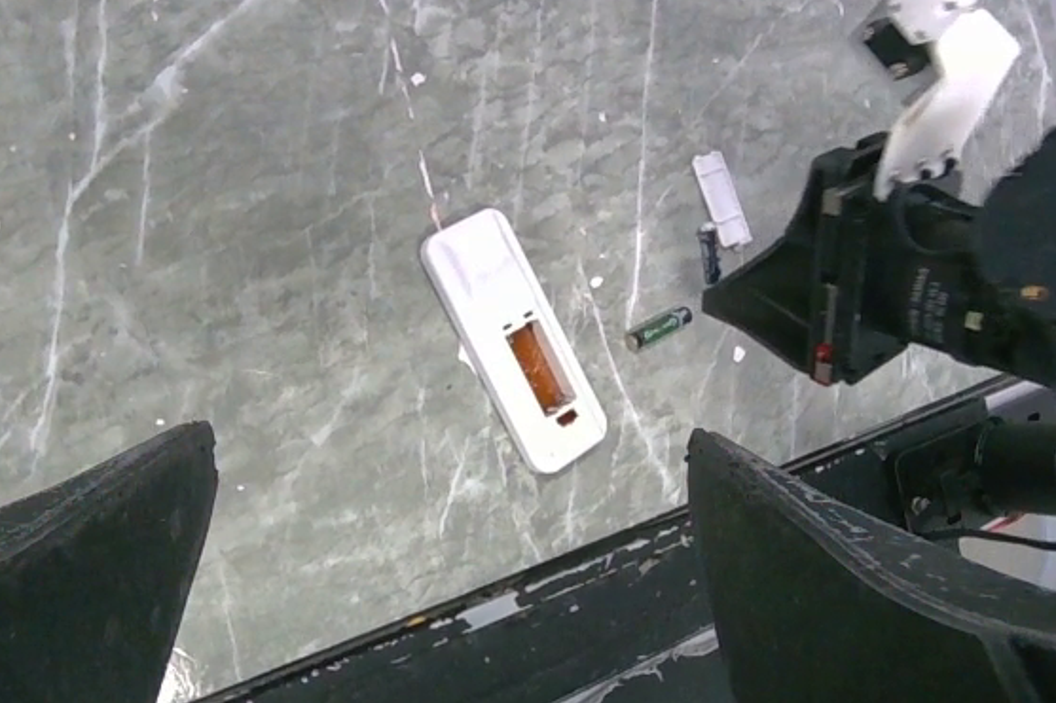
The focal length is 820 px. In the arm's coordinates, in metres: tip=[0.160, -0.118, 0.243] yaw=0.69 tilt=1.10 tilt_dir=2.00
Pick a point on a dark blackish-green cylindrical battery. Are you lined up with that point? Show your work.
Dark blackish-green cylindrical battery: pixel (658, 330)
Going straight down, the gripper lands at: (227, 456)
Offset right in the image: about 0.223 m
Offset up in the image: about 0.070 m
Image right, in the arm's axes = (cos(yaw), sin(yaw)) = (cos(0.69), sin(0.69)) = (0.771, 0.637)
Image up, in the arm's axes = (-sin(yaw), cos(yaw)) = (-0.637, 0.771)
Move = offset right * image right + offset up * image up = 0.223 * (0.771, 0.637) + 0.070 * (-0.637, 0.771) = (0.127, 0.196) m
Goal = tip + move = (0.160, -0.118) + (0.127, 0.196) = (0.287, 0.078) m
Length of the move = sqrt(0.127^2 + 0.196^2) = 0.234 m
Lined up (within 0.02 m)? 0.234 >= 0.02, so no
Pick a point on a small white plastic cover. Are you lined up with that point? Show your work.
Small white plastic cover: pixel (721, 198)
Going straight down, the gripper lands at: (227, 456)
Offset right in the image: about 0.278 m
Offset up in the image: about 0.157 m
Image right, in the arm's axes = (cos(yaw), sin(yaw)) = (cos(0.69), sin(0.69)) = (0.771, 0.637)
Image up, in the arm's axes = (-sin(yaw), cos(yaw)) = (-0.637, 0.771)
Move = offset right * image right + offset up * image up = 0.278 * (0.771, 0.637) + 0.157 * (-0.637, 0.771) = (0.114, 0.298) m
Goal = tip + move = (0.160, -0.118) + (0.114, 0.298) = (0.274, 0.180) m
Length of the move = sqrt(0.114^2 + 0.298^2) = 0.319 m
Lined up (within 0.02 m)? 0.319 >= 0.02, so no
